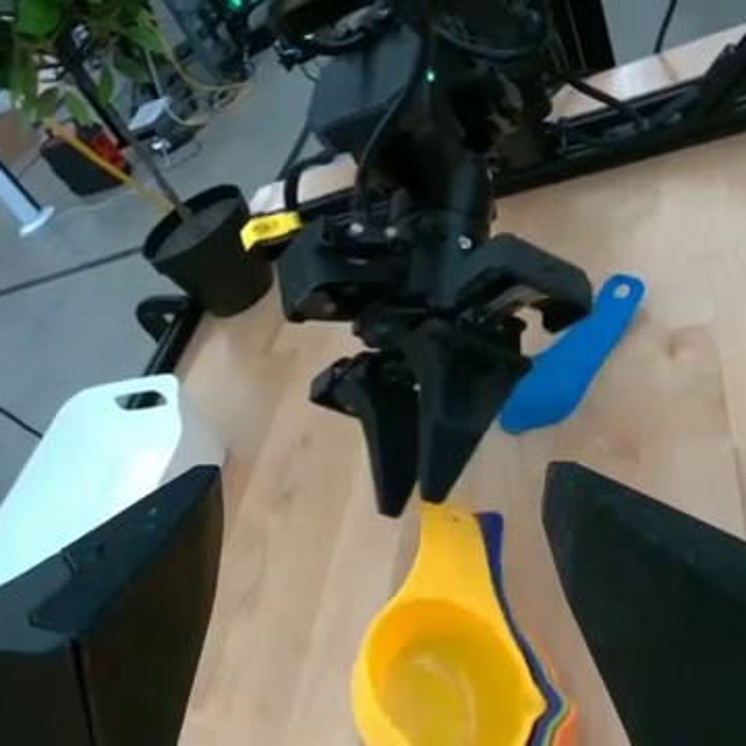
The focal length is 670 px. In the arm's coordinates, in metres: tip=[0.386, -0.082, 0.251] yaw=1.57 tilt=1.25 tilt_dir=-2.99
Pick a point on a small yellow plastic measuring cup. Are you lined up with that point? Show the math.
Small yellow plastic measuring cup: at (448, 693)
Spot straight below the gripper: below the picture
Error right in the picture: about -0.054 m
Error up in the picture: about 0.069 m
Picture right, in the arm's axes = (cos(yaw), sin(yaw)) = (cos(1.57), sin(1.57)) = (0.001, 1.000)
Picture up, in the arm's axes = (-sin(yaw), cos(yaw)) = (-1.000, 0.001)
Move = error right * picture right + error up * picture up = -0.054 * (0.001, 1.000) + 0.069 * (-1.000, 0.001) = (-0.069, -0.054) m
Goal = tip + move = (0.386, -0.082) + (-0.069, -0.054) = (0.317, -0.136) m
Distance to move = sqrt((-0.069)^2 + (-0.054)^2) = 0.088 m
Lined up (within 0.02 m)? 0.088 >= 0.02, so no
